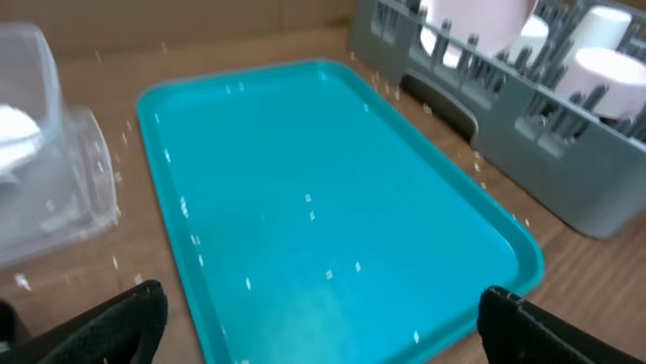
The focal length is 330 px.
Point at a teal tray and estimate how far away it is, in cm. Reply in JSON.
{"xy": [344, 243], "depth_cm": 30.1}
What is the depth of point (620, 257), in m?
0.330
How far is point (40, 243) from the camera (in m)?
0.265
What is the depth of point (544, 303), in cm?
28.4
